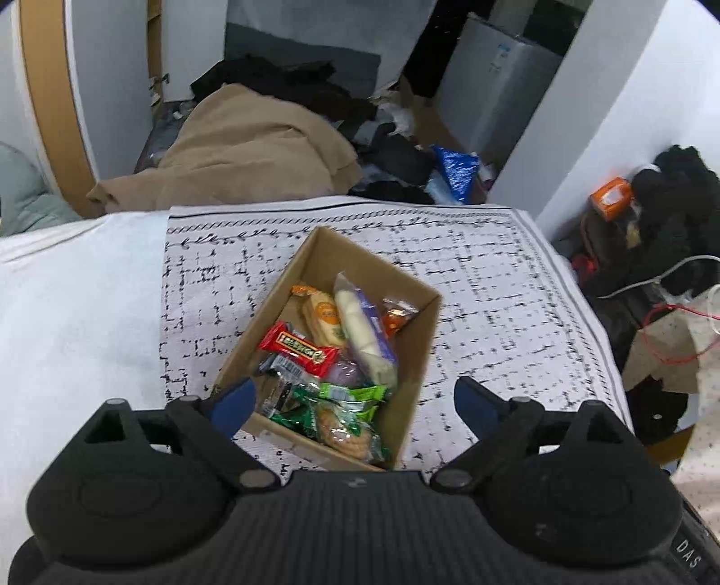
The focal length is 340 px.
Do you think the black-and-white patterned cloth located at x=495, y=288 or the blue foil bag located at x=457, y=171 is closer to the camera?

the black-and-white patterned cloth

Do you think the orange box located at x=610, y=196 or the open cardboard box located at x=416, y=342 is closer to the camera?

the open cardboard box

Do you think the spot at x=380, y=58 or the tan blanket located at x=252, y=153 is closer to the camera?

the tan blanket located at x=252, y=153

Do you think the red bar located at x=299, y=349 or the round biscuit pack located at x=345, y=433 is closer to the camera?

the round biscuit pack

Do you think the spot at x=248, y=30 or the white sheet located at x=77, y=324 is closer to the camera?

the white sheet located at x=77, y=324

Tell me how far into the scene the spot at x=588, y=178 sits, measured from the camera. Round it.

~0.78 m

